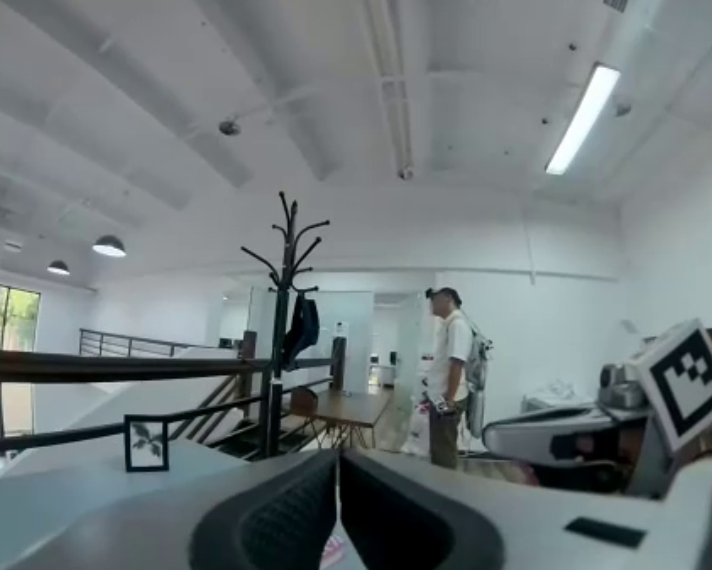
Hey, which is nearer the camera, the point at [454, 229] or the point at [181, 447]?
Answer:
point at [181, 447]
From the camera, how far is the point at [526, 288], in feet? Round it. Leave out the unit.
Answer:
9
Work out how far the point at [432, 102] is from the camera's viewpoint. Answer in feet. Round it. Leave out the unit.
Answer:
7
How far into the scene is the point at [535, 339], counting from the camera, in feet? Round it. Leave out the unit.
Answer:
8
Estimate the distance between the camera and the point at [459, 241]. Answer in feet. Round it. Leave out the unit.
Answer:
10
